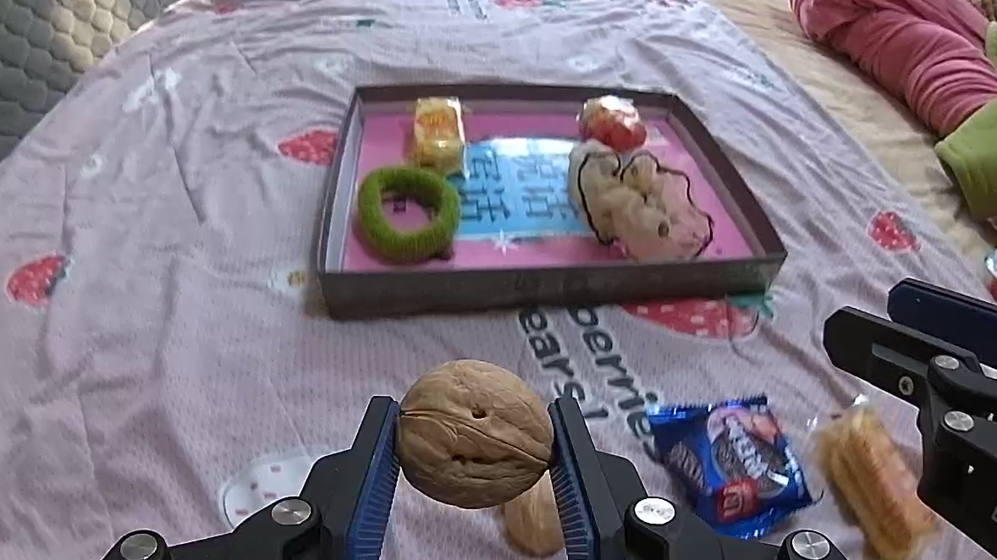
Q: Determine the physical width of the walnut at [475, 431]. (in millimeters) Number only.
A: 32
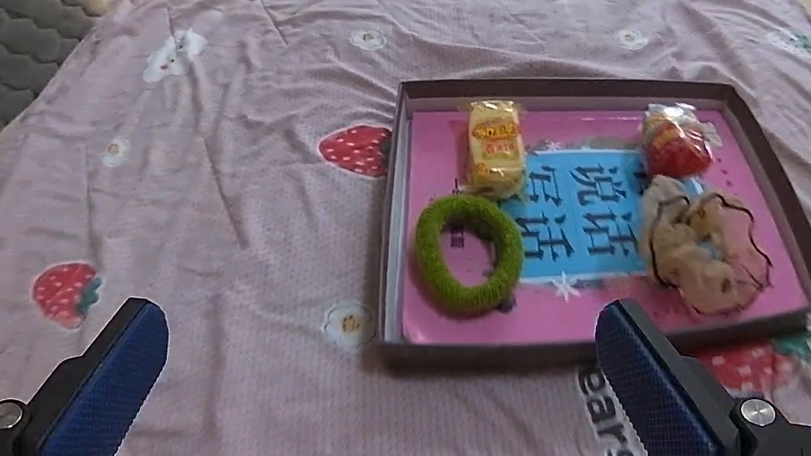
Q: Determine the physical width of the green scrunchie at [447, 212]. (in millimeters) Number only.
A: 68
